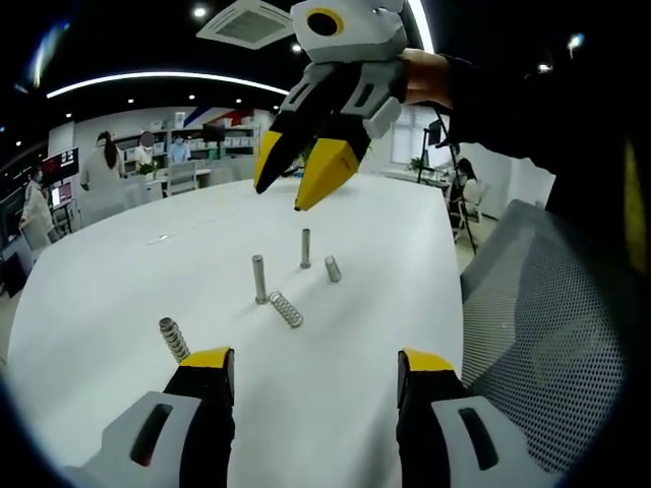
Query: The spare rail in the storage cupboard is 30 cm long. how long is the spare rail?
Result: 30 cm
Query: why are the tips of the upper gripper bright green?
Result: They aren't green, they're yellow.
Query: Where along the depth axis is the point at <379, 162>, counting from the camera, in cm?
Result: 525.3 cm.
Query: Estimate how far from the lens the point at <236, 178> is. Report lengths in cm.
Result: 216.9 cm.
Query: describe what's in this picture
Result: A fisheye view of a table with some upright metal pins and small springs, a gripper with yellow tips reaching in from above, and people in a lab-like room behind.
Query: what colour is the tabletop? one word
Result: White
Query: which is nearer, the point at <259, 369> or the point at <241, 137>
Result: The point at <259, 369>.
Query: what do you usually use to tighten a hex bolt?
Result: A wrench or spanner
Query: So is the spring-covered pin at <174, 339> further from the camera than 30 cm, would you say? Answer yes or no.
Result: No.
